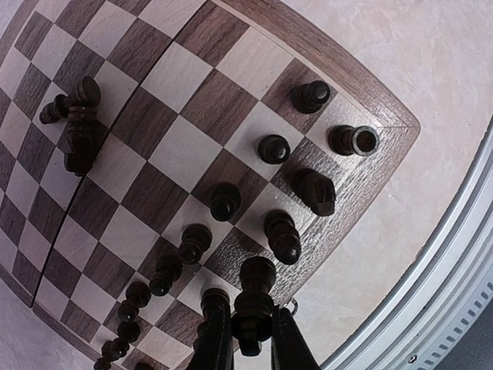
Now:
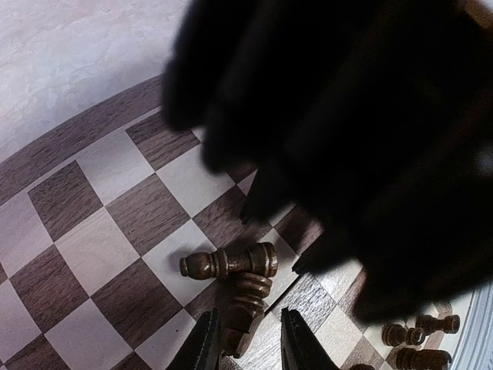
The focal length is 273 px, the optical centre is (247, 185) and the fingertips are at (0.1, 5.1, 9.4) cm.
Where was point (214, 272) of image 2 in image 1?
[55, 114]
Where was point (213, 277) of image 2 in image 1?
[61, 117]
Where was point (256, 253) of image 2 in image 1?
[73, 90]
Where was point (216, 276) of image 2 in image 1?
[60, 116]
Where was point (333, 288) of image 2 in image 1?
[171, 98]
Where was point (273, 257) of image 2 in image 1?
[80, 88]
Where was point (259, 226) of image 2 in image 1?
[94, 63]
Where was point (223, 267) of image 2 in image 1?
[62, 108]
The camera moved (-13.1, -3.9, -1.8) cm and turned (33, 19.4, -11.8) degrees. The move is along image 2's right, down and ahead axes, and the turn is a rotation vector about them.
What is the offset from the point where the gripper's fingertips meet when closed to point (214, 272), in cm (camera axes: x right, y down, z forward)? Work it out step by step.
In image 1: (55, 114)
Lens distortion: too large to triangulate
Estimated depth: about 11.2 cm
Right of the camera = (x - centre x) * depth / focal length = (214 - 247) * 11.2 / 273 = -1.4 cm
Down from the camera = (y - centre y) * depth / focal length = (272 - 185) * 11.2 / 273 = 3.6 cm
From the fingertips = (right, down, depth) - fingertips = (-1.4, 3.6, 11.2) - (0.1, 5.1, 9.4) = (-1.5, -1.5, 1.8) cm
If I closed now, would that point be between the fingertips? no
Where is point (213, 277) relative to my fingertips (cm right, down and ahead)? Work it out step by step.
In image 1: (61, 117)
Lens distortion: too large to triangulate
Estimated depth: about 11.5 cm
Right of the camera = (x - centre x) * depth / focal length = (213 - 247) * 11.5 / 273 = -1.4 cm
Down from the camera = (y - centre y) * depth / focal length = (277 - 185) * 11.5 / 273 = 3.9 cm
From the fingertips = (right, down, depth) - fingertips = (-1.4, 3.9, 11.5) - (0.1, 5.1, 9.4) = (-1.5, -1.2, 2.1) cm
If I closed now, would that point be between the fingertips? no
